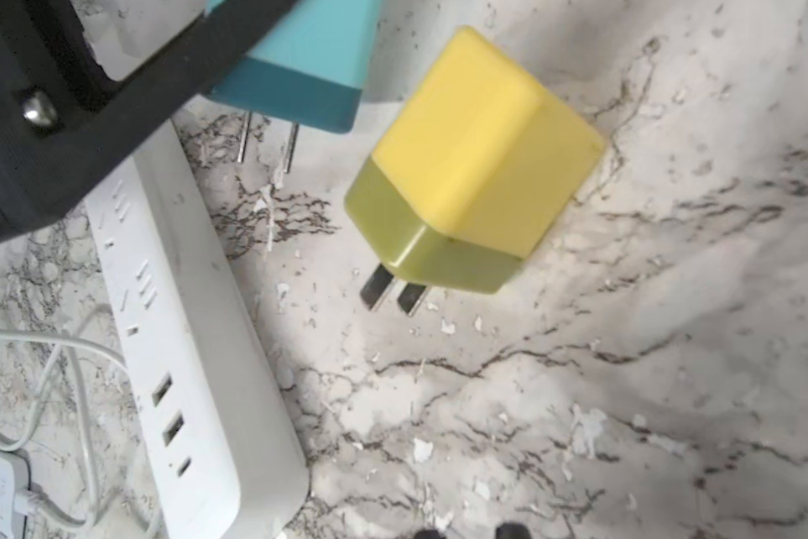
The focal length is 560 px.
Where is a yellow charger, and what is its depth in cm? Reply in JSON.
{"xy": [487, 153], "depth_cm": 10.4}
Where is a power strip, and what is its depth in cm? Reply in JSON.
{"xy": [218, 432], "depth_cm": 16.6}
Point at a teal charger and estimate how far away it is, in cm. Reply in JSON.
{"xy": [296, 80], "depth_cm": 13.5}
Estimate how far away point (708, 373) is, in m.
0.113
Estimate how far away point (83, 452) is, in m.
0.264
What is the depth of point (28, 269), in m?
0.345
